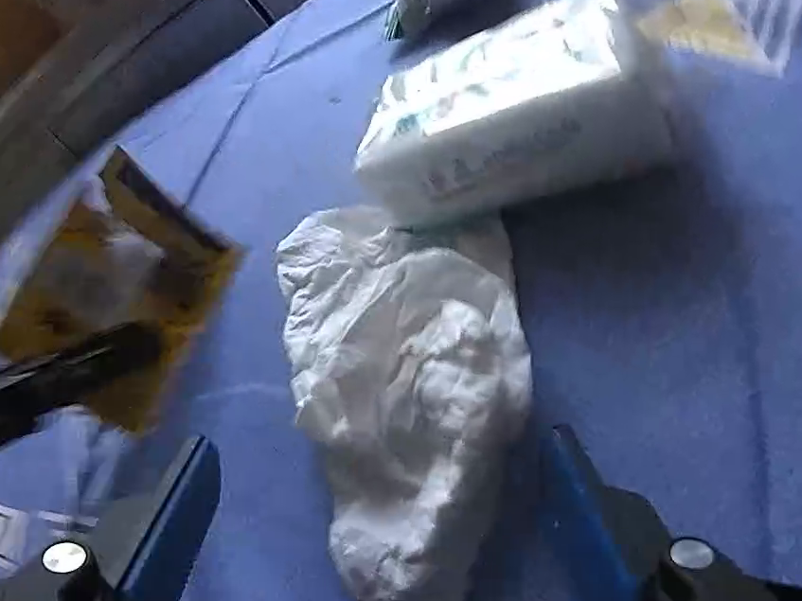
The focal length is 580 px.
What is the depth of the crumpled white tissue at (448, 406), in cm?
13.9
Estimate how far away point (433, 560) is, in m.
0.117
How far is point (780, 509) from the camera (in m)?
0.096
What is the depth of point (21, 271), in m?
0.567
